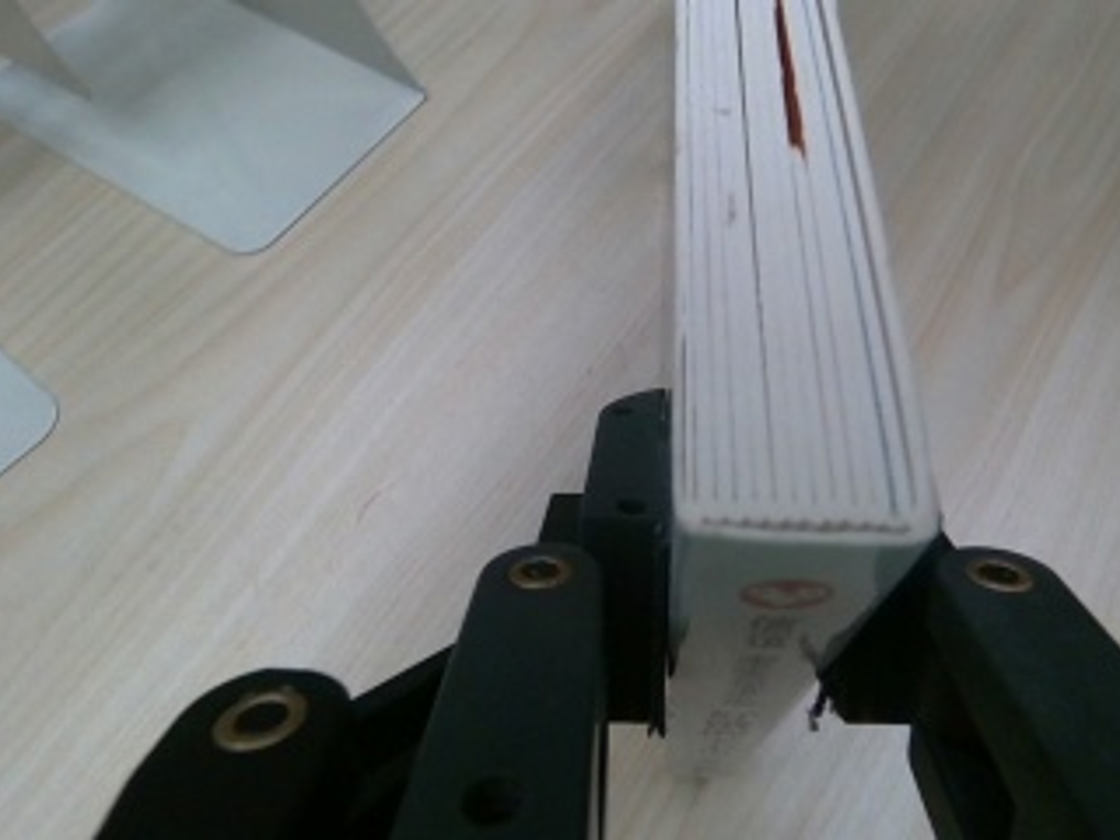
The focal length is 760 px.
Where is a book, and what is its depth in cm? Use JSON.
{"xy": [806, 502], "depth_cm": 6.1}
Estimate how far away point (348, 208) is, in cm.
23.9
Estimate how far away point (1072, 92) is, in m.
0.27
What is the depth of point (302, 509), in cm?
19.5
